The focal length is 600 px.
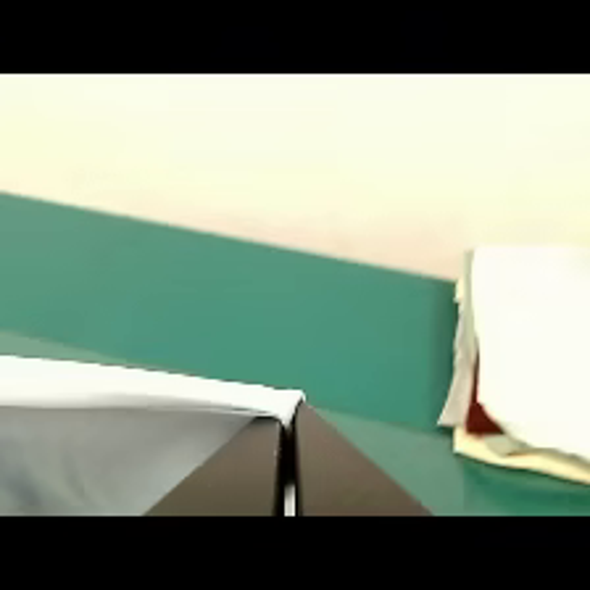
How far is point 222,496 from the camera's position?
10.9 centimetres

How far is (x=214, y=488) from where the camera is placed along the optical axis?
113 millimetres

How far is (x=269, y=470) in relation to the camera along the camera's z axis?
122mm

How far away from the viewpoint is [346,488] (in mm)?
112

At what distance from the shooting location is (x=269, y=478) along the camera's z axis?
118mm

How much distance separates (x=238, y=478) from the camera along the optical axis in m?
0.12

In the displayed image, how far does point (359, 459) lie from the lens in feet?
0.42
